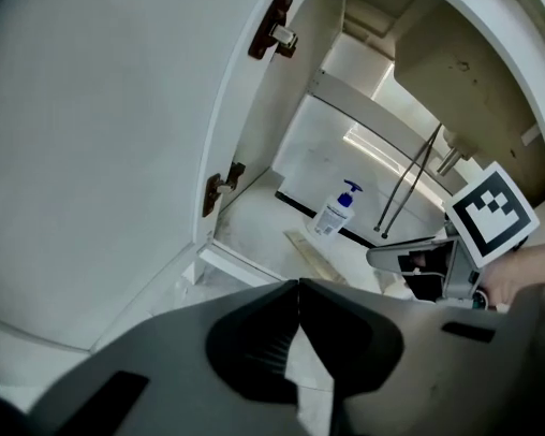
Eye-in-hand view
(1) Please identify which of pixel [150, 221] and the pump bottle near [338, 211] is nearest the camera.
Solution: Pixel [150, 221].
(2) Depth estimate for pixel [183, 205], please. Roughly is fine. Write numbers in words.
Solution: Six inches.
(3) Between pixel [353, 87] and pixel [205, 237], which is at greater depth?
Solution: Pixel [353, 87].
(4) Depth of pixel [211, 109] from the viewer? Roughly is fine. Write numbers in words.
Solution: Four inches.
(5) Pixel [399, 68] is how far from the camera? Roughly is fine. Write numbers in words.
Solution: Eight inches.
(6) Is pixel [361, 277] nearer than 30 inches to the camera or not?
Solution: Yes.
